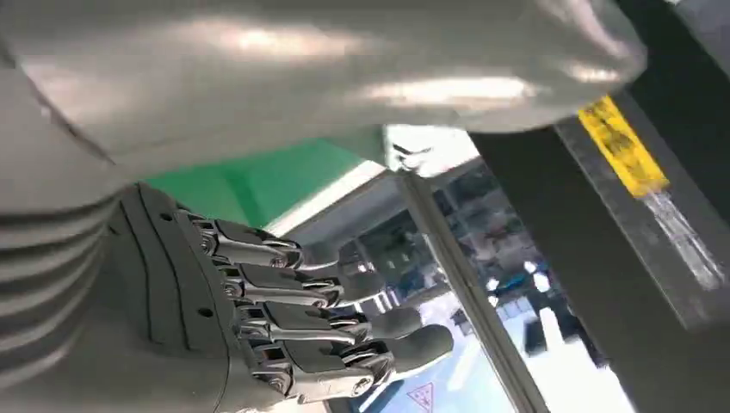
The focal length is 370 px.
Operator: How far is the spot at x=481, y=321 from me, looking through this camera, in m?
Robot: I'd estimate 2.515m.
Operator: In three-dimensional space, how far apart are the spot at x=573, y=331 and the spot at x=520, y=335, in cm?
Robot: About 32.2cm, straight-line.
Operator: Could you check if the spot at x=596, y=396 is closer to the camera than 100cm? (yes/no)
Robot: No.
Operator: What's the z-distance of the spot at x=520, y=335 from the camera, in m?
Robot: I'd estimate 2.465m.
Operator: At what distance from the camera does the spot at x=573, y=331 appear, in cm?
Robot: Looks like 235.5cm.
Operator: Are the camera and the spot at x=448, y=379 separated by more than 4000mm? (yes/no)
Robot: No.
